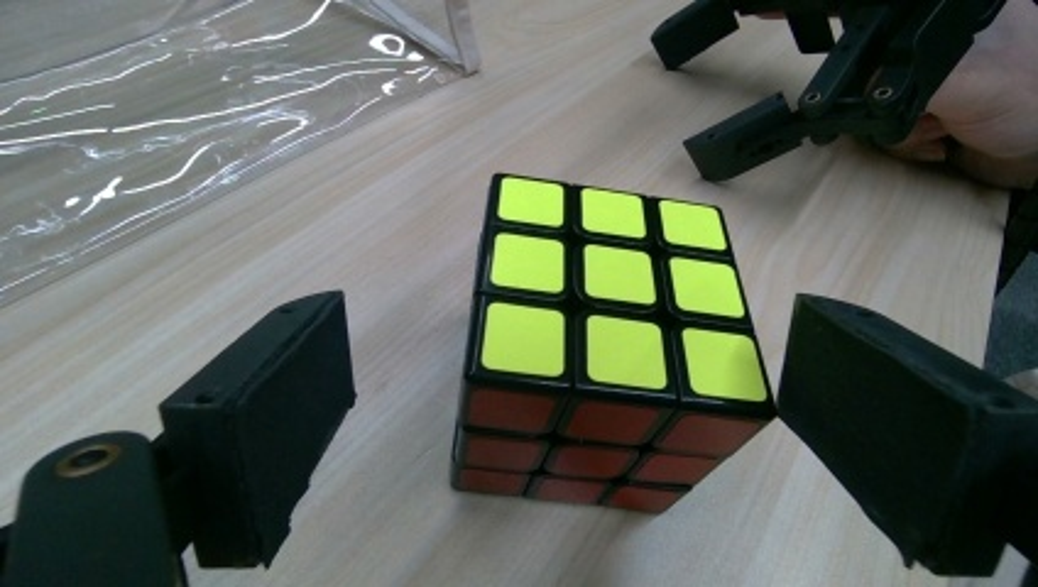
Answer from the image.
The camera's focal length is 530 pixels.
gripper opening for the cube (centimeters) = 5.0
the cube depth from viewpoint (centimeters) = 8.7
